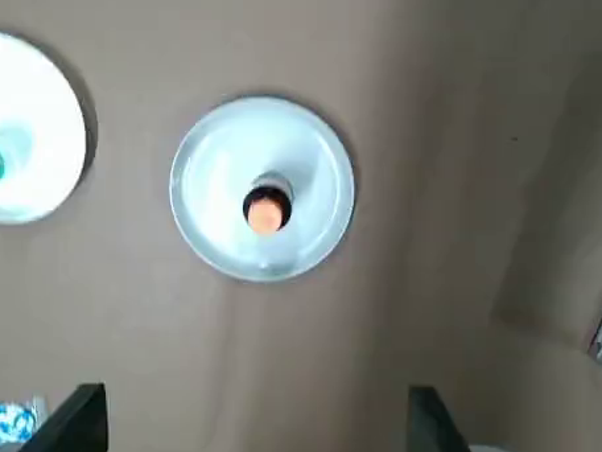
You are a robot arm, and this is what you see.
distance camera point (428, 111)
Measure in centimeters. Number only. 50.7
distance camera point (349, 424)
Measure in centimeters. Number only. 60.4
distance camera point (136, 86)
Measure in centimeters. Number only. 50.1
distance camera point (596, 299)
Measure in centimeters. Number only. 56.0
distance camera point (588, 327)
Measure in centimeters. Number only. 56.9
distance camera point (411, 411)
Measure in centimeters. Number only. 13.1
